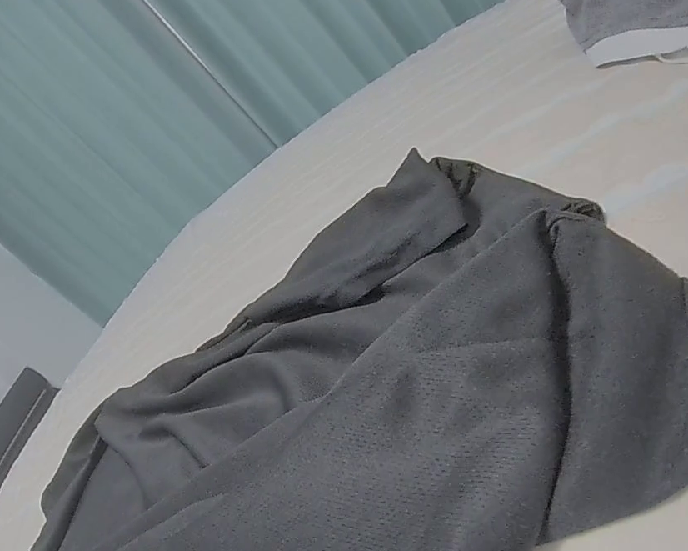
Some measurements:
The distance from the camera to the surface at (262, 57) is 154cm.
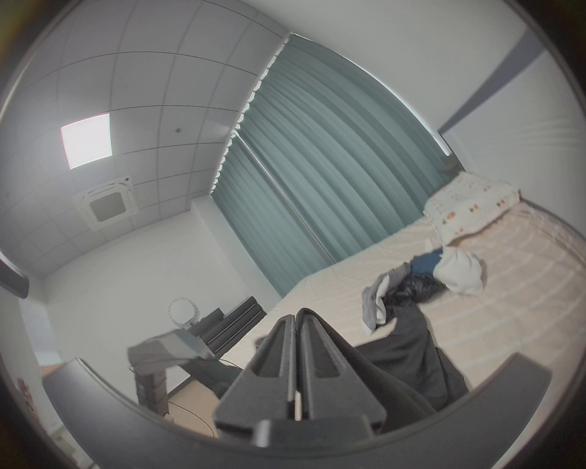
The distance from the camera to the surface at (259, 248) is 297cm.
